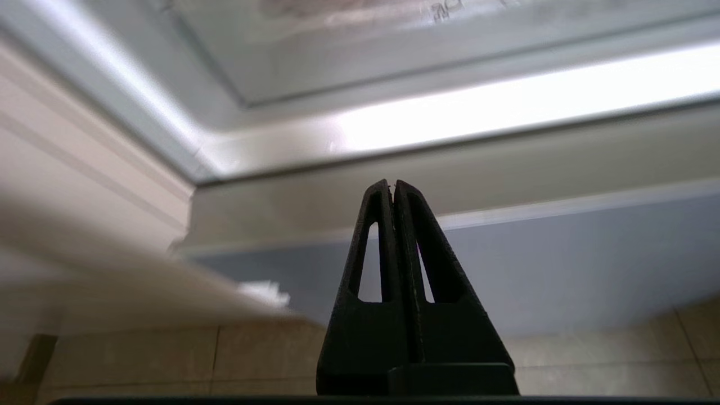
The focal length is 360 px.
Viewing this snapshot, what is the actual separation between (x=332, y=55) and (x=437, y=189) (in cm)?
11.9

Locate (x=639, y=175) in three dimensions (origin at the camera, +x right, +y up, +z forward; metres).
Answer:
(0.196, 0.019, 0.252)

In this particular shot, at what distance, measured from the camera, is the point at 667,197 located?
9.99 inches

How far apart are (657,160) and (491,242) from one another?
127mm

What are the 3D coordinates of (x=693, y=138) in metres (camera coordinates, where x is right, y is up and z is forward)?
(0.237, 0.046, 0.256)

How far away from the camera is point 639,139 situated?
263 millimetres

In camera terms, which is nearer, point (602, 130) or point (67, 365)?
point (602, 130)

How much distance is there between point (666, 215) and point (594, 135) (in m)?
0.082

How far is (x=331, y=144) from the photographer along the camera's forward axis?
294mm

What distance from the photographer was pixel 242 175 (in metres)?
0.325

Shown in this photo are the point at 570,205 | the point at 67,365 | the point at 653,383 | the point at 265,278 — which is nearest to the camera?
the point at 570,205

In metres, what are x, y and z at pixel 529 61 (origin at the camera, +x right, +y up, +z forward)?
(0.114, 0.096, 0.245)

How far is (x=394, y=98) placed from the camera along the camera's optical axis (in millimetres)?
258

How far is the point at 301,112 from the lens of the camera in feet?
0.895

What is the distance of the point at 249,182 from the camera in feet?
1.060

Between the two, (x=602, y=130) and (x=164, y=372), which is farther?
(x=164, y=372)

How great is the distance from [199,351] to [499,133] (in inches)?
42.66

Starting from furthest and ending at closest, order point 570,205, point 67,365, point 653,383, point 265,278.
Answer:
point 67,365 > point 653,383 > point 265,278 > point 570,205

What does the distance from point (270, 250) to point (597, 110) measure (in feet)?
0.897

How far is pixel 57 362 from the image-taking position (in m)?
1.153

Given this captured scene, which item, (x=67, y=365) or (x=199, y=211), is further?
(x=67, y=365)

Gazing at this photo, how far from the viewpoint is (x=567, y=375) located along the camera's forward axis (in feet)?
2.768

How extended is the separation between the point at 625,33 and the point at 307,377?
97.2cm
